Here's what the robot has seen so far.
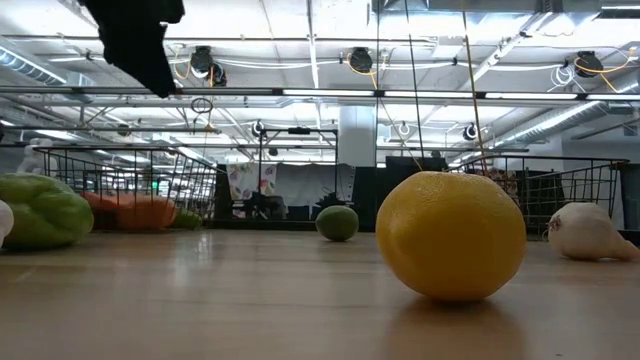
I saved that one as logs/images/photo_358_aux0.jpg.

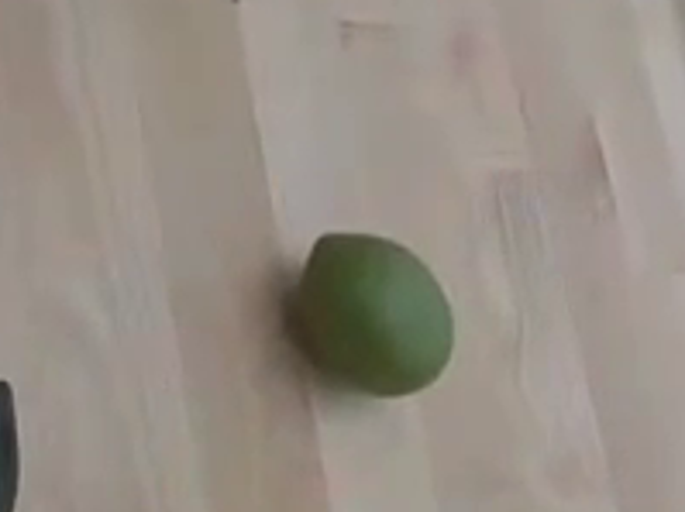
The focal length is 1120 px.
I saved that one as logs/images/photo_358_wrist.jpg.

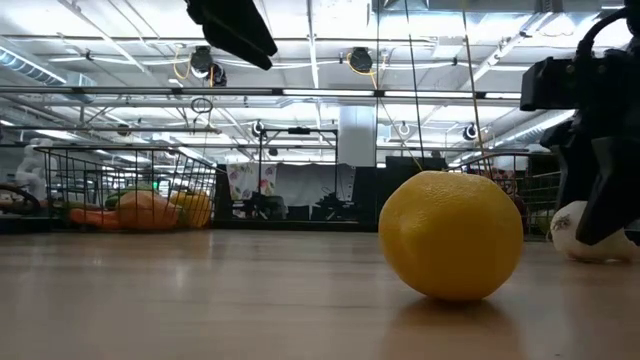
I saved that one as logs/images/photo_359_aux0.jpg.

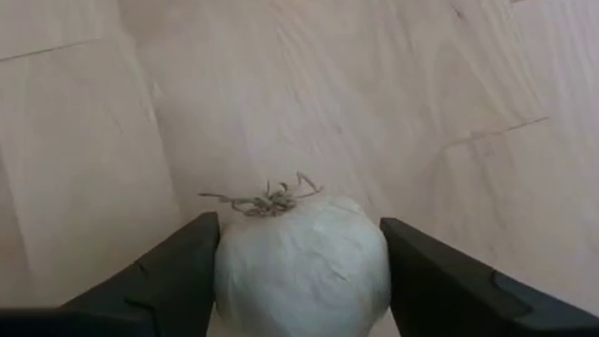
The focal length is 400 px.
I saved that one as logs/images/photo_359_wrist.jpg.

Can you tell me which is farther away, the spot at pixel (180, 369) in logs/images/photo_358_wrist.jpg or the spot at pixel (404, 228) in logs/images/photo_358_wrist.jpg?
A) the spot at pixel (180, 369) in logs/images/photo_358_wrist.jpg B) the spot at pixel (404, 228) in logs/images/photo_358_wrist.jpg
B)

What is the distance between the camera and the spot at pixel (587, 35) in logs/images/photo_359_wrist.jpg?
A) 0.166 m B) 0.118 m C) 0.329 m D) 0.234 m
A)

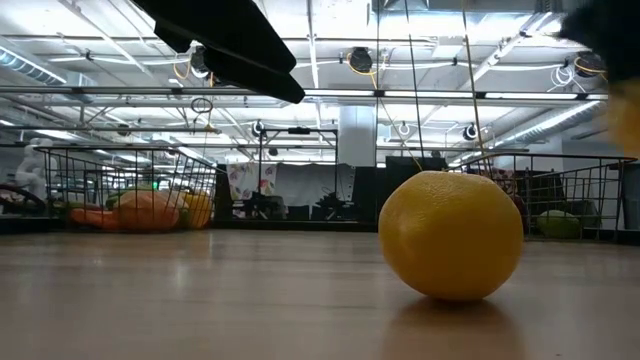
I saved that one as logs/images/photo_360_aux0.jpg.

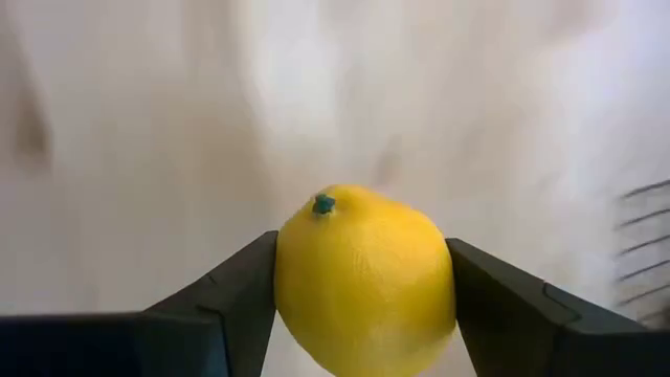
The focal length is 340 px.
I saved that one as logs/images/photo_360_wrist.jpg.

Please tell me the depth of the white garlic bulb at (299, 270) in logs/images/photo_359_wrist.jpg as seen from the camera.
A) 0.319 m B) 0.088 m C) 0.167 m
B)

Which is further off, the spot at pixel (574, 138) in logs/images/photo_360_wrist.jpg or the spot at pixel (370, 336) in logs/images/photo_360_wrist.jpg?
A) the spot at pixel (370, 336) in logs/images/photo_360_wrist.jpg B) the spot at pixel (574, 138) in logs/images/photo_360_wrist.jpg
B)

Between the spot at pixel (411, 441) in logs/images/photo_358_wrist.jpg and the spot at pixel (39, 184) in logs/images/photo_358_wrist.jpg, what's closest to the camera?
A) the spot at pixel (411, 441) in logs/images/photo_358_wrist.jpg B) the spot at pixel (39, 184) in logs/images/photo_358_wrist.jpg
B)

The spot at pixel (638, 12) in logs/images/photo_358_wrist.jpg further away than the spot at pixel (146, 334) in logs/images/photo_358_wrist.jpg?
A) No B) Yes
B)

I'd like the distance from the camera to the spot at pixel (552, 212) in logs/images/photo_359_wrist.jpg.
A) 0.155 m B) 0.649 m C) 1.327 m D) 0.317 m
A)

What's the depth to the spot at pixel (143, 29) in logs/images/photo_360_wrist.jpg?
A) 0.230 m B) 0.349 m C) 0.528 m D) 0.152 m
D)

